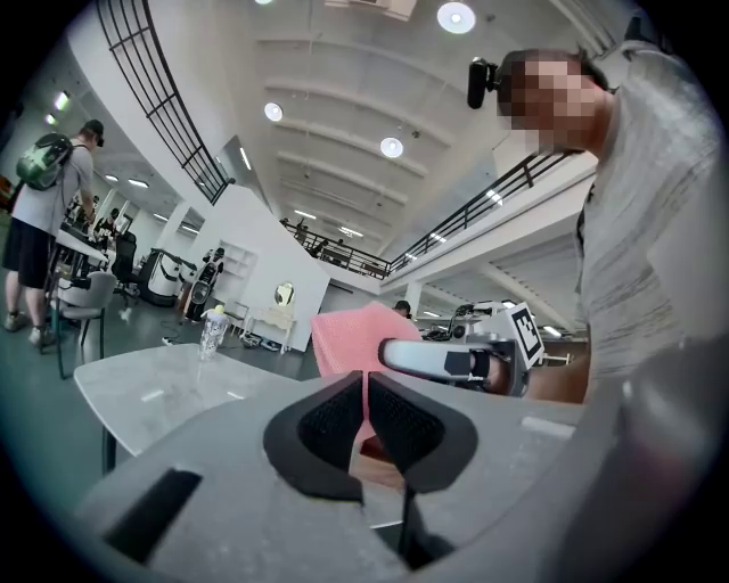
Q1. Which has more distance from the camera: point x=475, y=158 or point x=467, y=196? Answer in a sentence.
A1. The more distant is point x=467, y=196.

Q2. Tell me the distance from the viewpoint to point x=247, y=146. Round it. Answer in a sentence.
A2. It's 13 ft away.

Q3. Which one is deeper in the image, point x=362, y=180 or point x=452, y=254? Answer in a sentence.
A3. Point x=362, y=180 is further.

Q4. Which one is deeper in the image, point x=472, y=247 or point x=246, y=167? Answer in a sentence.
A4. Point x=246, y=167 is the more distant one.

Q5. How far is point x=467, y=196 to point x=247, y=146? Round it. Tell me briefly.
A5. Best guess: 22 ft.

